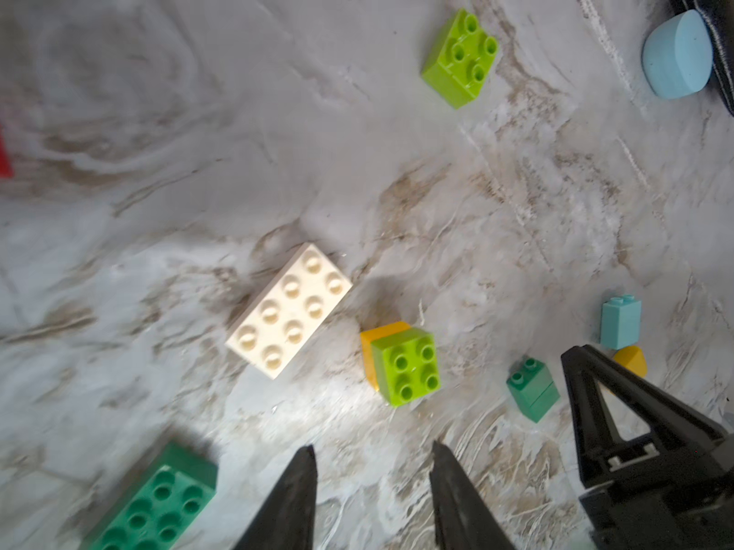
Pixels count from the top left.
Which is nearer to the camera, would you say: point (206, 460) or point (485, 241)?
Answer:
Point (206, 460).
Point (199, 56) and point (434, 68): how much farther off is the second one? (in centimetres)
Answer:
2.8 centimetres.
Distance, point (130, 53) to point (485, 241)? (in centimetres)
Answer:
21.8 centimetres.
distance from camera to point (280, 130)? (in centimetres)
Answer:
16.7 centimetres.
